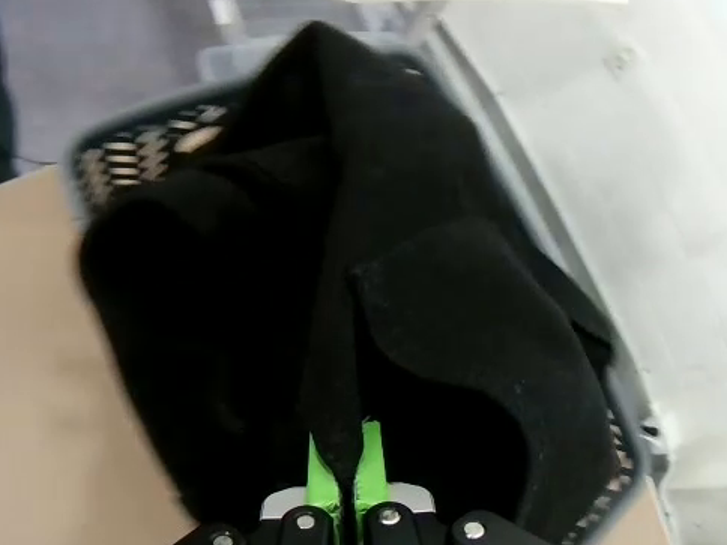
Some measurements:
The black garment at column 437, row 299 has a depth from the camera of 0.14 m.
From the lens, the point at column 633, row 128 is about 1.33 m away.
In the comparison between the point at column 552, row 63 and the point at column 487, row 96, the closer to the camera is the point at column 552, row 63.
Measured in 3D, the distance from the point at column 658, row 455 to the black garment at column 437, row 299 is 1.75 m.
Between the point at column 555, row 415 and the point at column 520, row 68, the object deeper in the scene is the point at column 520, row 68.
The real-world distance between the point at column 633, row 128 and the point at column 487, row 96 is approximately 0.55 m.
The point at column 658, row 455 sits 1.51 m from the camera.
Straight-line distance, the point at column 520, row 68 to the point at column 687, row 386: 1.10 m.
